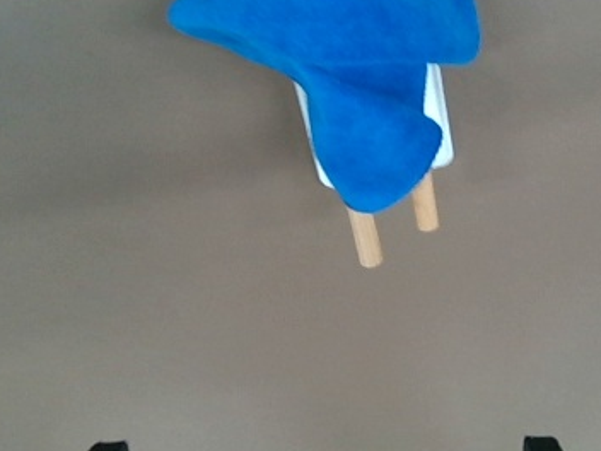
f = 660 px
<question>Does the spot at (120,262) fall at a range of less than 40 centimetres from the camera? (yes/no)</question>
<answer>No.</answer>
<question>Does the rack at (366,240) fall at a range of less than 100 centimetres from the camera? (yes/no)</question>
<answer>Yes.</answer>
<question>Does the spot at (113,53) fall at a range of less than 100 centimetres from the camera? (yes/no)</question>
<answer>Yes.</answer>
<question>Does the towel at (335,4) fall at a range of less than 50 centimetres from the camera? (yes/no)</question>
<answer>Yes.</answer>
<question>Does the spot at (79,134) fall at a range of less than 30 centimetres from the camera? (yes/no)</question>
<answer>No.</answer>
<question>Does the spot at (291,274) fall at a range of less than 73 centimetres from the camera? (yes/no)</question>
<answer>Yes.</answer>
